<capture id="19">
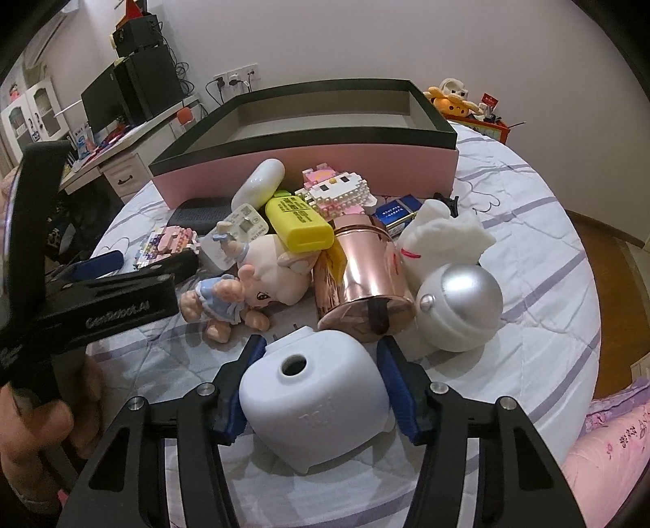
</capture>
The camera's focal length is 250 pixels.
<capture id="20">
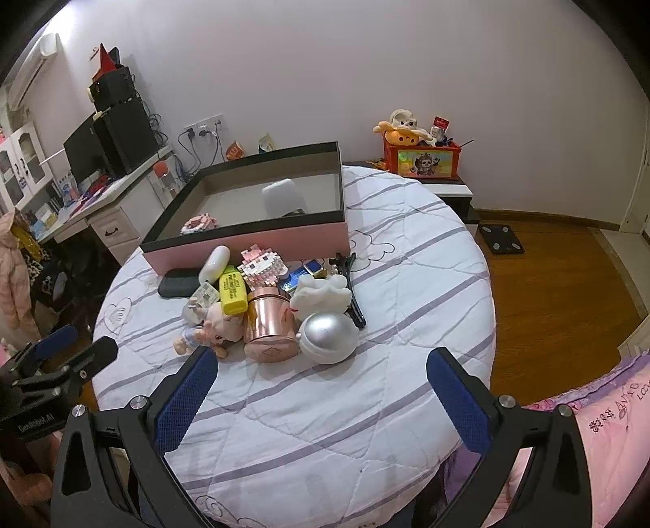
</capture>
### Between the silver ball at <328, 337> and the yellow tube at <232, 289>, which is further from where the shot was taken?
the yellow tube

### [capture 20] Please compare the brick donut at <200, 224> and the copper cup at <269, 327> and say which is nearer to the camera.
the copper cup

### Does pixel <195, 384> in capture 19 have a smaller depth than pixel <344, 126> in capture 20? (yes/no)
yes

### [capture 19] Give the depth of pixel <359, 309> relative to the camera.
10.6 cm

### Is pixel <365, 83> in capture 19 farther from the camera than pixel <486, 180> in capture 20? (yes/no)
no

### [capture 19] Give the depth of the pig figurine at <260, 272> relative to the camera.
12.0 cm

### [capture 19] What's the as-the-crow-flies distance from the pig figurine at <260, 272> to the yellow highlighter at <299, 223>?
3.2 cm

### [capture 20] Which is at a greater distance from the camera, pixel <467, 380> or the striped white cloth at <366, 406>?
the striped white cloth at <366, 406>

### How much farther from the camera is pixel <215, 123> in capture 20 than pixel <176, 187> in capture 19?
82.2 cm

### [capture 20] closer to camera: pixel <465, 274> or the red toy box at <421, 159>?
pixel <465, 274>

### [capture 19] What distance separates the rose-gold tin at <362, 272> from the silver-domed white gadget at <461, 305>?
4.6 cm

